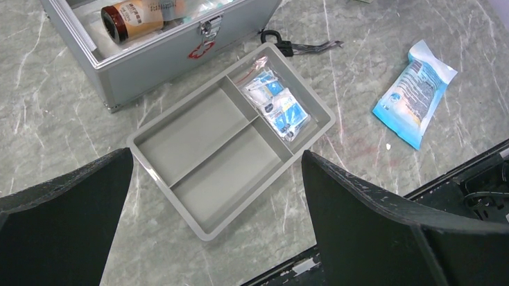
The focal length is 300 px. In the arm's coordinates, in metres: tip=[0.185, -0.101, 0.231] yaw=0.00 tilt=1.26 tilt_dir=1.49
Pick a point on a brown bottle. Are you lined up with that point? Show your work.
Brown bottle: at (123, 15)
Going straight down, the gripper lands at: (176, 196)
Error right in the image ≈ -0.079 m
Error up in the image ≈ 0.196 m
Image right, in the arm's axes = (cos(yaw), sin(yaw)) = (cos(0.00), sin(0.00)) = (1.000, 0.000)
Image up, in the arm's axes = (-sin(yaw), cos(yaw)) = (0.000, 1.000)
Move = error right · image right + error up · image up = -0.079 · (1.000, 0.000) + 0.196 · (0.000, 1.000) = (-0.079, 0.196) m
New position = tip + move = (0.185, -0.101) + (-0.079, 0.196) = (0.106, 0.095) m
Distance to move = √((-0.079)² + 0.196²) = 0.211 m
Lined up (within 0.02 m)? 0.211 ≥ 0.02, so no
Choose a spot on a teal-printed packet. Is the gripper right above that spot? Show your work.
Teal-printed packet: at (405, 107)
Going straight down, the gripper lands at: (176, 196)
Error right in the image ≈ 0.347 m
Error up in the image ≈ 0.154 m
Image right, in the arm's axes = (cos(yaw), sin(yaw)) = (cos(0.00), sin(0.00)) = (1.000, 0.000)
Image up, in the arm's axes = (-sin(yaw), cos(yaw)) = (0.000, 1.000)
Move = error right · image right + error up · image up = 0.347 · (1.000, 0.000) + 0.154 · (0.000, 1.000) = (0.347, 0.154) m
New position = tip + move = (0.185, -0.101) + (0.347, 0.154) = (0.532, 0.053) m
Distance to move = √(0.347² + 0.154²) = 0.380 m
Lined up (within 0.02 m)? 0.380 ≥ 0.02, so no
